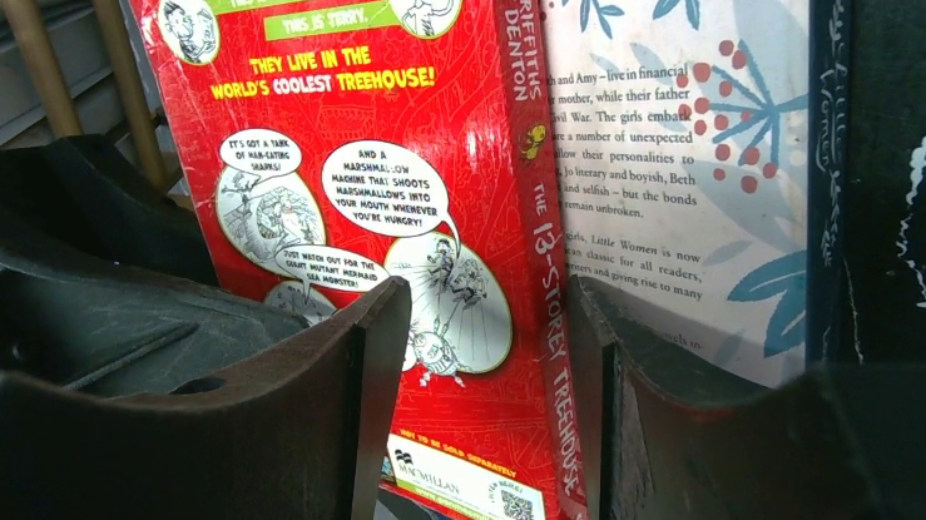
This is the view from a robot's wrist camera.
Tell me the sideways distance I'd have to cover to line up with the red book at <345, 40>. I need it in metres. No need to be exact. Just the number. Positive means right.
-0.03
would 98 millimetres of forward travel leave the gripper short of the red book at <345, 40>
No
